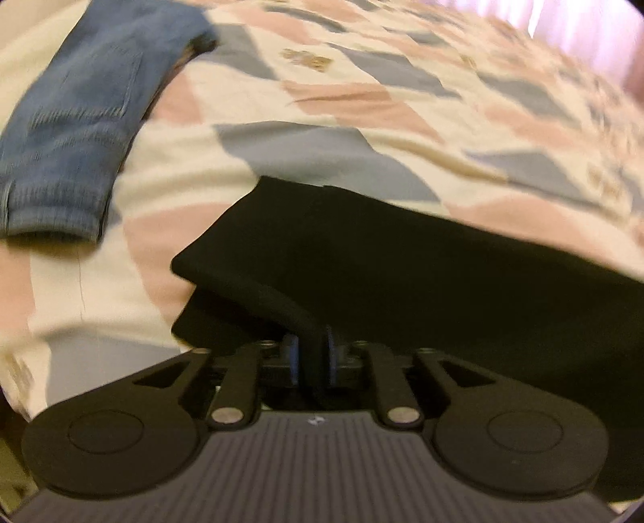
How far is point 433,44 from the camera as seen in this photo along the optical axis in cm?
47.2

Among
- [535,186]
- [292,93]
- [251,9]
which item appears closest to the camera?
[535,186]

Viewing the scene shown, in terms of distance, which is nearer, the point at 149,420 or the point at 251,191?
the point at 149,420

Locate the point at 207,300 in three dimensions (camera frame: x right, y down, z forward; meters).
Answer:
(-0.068, 0.025, 0.172)

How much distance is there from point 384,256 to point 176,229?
0.158 meters

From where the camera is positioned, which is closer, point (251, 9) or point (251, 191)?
point (251, 191)

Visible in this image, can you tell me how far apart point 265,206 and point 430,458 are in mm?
186

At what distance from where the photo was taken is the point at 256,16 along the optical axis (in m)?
0.391

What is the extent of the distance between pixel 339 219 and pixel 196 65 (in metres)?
0.297

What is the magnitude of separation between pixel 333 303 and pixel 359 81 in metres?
0.322

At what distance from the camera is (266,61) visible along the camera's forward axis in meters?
0.345

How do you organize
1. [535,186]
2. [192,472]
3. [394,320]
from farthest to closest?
1. [535,186]
2. [394,320]
3. [192,472]

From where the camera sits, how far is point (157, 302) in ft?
0.619

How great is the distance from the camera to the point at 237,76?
31.4 centimetres

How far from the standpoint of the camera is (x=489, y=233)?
0.199m

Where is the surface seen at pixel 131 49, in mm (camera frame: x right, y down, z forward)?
(-222, -245, 232)

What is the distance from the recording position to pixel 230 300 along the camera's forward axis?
170 millimetres

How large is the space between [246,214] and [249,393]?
0.488 ft

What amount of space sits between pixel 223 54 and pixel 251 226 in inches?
12.04

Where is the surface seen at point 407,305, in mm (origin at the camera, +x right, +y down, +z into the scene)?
(51, 27, 166)

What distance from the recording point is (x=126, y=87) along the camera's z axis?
0.723ft

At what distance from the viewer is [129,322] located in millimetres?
180
